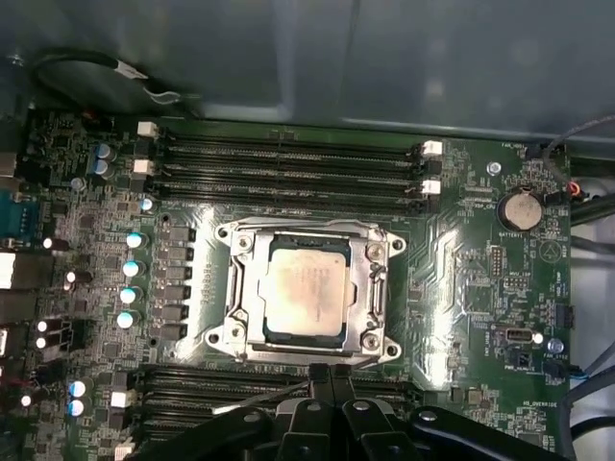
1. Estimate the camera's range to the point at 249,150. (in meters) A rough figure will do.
Roughly 0.21 meters.
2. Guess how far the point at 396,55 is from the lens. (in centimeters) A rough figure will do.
Approximately 14 centimeters.
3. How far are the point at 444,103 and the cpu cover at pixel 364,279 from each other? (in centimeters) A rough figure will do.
approx 9 centimeters
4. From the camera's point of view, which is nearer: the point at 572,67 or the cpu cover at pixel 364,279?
The point at 572,67, it seems.
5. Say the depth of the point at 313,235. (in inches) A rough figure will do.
Close to 8 inches.
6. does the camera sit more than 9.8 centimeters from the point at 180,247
yes
